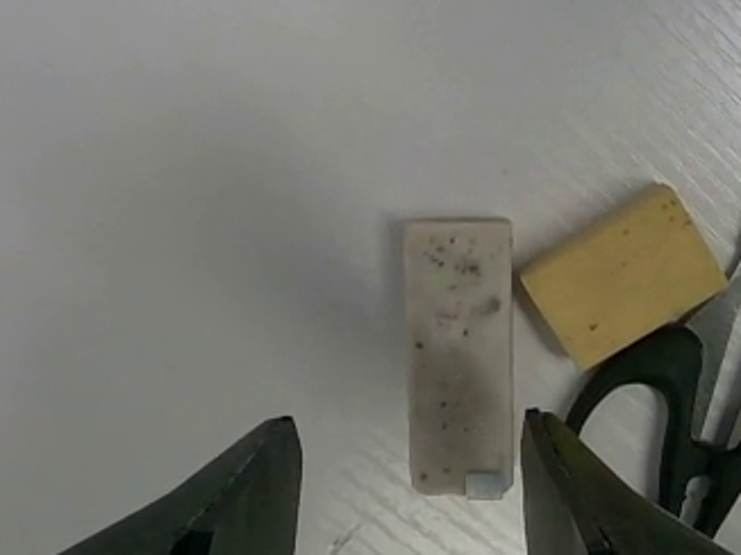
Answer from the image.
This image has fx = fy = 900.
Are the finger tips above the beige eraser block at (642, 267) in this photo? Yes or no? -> No.
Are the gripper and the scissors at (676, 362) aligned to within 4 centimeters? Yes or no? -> no
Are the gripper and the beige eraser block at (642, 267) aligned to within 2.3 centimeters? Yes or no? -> no
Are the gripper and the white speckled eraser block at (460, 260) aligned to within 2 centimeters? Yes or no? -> yes
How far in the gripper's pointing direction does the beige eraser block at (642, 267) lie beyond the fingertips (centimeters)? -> The forward distance from the fingertips along the approach axis to the beige eraser block at (642, 267) is 3.2 centimeters.
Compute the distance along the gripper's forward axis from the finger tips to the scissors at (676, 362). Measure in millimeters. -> Projected onto the approach axis, the distance from the fingertips to the scissors at (676, 362) comes to 24 millimeters.
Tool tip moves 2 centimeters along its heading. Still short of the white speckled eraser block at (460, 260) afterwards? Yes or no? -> yes
